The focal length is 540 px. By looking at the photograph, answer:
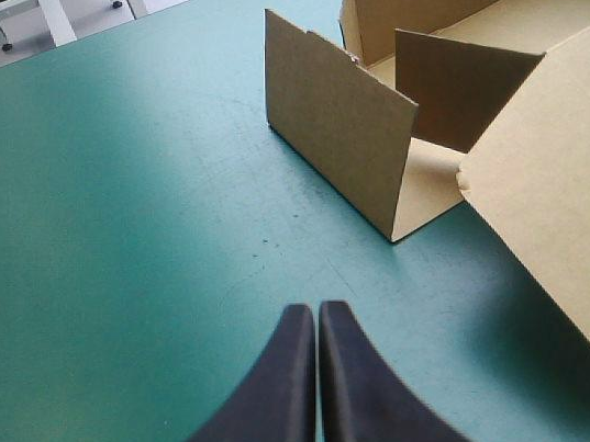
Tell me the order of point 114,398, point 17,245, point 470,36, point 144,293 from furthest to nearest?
1. point 470,36
2. point 17,245
3. point 144,293
4. point 114,398

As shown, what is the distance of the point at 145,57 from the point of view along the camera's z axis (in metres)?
0.607

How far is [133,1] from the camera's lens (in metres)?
1.899

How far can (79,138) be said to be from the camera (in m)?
0.518

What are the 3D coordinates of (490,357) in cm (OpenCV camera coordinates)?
(10.7, 7.4, 29.8)

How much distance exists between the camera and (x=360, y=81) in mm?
327

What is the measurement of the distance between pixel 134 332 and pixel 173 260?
0.192ft

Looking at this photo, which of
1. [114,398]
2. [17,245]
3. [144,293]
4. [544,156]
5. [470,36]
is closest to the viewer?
[544,156]

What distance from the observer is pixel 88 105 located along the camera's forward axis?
1.825 feet

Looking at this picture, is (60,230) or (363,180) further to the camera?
(60,230)

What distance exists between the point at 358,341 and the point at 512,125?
0.687ft

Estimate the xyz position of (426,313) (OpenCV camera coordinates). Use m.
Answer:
(0.078, 0.055, 0.324)

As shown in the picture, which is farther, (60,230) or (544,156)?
(60,230)

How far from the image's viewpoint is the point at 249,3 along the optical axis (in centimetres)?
65.2

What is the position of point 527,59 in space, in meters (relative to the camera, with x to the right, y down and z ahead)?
(0.136, -0.095, 0.314)

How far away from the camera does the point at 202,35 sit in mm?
617

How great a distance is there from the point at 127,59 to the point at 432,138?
37.1 centimetres

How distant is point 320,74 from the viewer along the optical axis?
1.207 feet

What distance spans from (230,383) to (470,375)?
13.4 cm

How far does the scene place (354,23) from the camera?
0.461m

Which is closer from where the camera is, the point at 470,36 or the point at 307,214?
the point at 307,214

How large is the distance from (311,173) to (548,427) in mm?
237

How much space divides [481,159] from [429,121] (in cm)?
13.7
